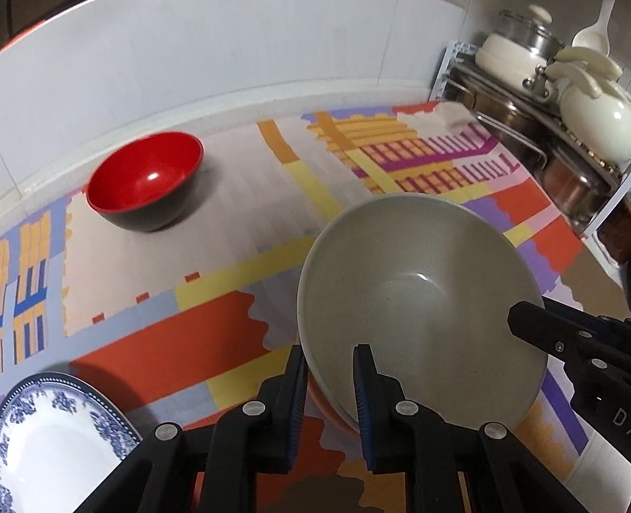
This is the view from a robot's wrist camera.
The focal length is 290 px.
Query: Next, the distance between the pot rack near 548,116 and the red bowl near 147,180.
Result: 0.573 m
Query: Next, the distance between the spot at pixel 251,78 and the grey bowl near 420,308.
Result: 0.357 m
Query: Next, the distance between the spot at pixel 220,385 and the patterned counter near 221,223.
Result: 0.153 m
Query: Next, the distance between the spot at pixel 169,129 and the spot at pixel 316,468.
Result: 0.389 m
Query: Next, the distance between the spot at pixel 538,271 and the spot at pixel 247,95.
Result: 0.436 m
